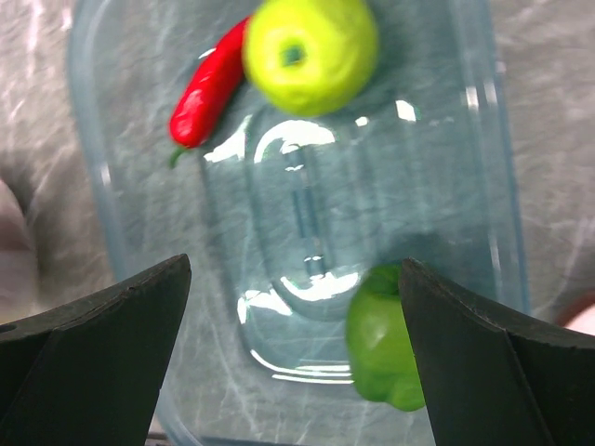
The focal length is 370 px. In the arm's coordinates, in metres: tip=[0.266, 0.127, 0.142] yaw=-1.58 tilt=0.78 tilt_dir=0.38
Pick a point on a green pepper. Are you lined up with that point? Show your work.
Green pepper: pixel (385, 375)
Going straight down, the gripper lands at: (361, 217)
Error right in the image ≈ 0.031 m
Error up in the image ≈ -0.083 m
Image right, in the arm's axes = (cos(yaw), sin(yaw)) = (cos(-1.58), sin(-1.58)) = (-0.009, -1.000)
Image up, in the arm's axes = (-sin(yaw), cos(yaw)) = (1.000, -0.009)
Move = error right × image right + error up × image up = 0.031 × (-0.009, -1.000) + (-0.083) × (1.000, -0.009) = (-0.083, -0.030) m
Goal = tip + move = (0.266, 0.127) + (-0.083, -0.030) = (0.183, 0.097) m
Length of the move = √((-0.083)² + (-0.030)²) = 0.088 m
Lined up (within 0.02 m)? 0.088 ≥ 0.02, so no
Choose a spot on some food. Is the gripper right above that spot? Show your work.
Food: pixel (310, 50)
Going straight down, the gripper lands at: (361, 217)
Error right in the image ≈ -0.013 m
Error up in the image ≈ 0.100 m
Image right, in the arm's axes = (cos(yaw), sin(yaw)) = (cos(-1.58), sin(-1.58)) = (-0.009, -1.000)
Image up, in the arm's axes = (-sin(yaw), cos(yaw)) = (1.000, -0.009)
Move = error right × image right + error up × image up = -0.013 × (-0.009, -1.000) + 0.100 × (1.000, -0.009) = (0.100, 0.012) m
Goal = tip + move = (0.266, 0.127) + (0.100, 0.012) = (0.366, 0.139) m
Length of the move = √(0.100² + 0.012²) = 0.101 m
Lined up (within 0.02 m)? 0.101 ≥ 0.02, so no
